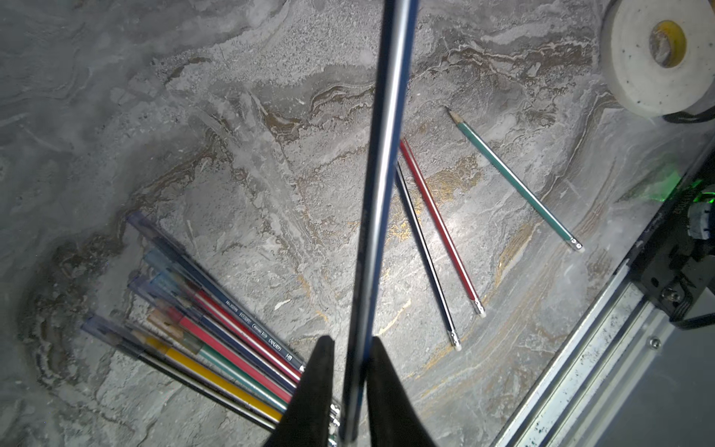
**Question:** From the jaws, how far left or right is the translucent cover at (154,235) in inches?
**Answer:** left by 6.1

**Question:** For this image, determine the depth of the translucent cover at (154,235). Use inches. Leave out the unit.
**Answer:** 7.8

